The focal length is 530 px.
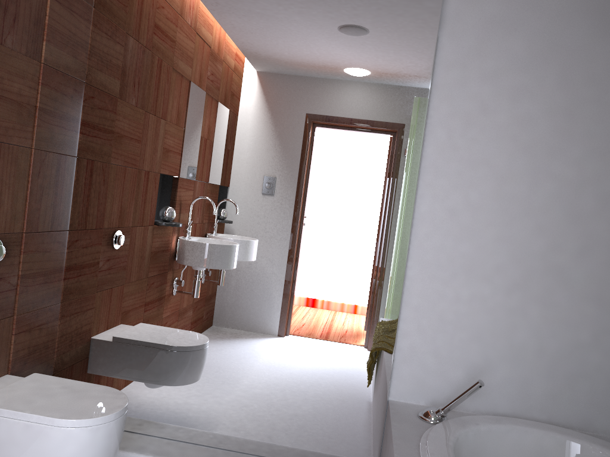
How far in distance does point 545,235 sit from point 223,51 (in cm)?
149

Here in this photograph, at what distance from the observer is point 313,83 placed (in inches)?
83.9

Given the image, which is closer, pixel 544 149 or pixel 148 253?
pixel 544 149

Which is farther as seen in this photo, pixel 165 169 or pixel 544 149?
pixel 165 169

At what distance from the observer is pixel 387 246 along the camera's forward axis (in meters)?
2.11

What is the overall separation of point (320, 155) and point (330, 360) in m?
0.84

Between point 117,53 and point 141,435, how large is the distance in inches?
64.1

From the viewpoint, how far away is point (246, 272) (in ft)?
7.17

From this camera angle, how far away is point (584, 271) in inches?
80.4

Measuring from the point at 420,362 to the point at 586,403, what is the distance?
65 centimetres

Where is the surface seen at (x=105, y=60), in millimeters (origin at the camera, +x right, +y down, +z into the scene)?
(-846, -712, 2236)

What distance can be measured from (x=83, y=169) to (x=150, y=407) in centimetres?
106

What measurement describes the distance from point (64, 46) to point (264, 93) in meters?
0.80

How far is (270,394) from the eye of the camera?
2185 mm

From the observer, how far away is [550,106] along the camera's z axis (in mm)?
2042

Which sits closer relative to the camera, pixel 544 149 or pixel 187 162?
pixel 544 149

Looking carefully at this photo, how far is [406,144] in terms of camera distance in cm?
209

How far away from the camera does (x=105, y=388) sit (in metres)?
1.92

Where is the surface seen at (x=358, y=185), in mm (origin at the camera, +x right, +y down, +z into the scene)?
(216, -173, 2119)

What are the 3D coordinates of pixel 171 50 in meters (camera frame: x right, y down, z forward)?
(-0.55, -0.74, 2.20)

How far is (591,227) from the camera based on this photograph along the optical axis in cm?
203
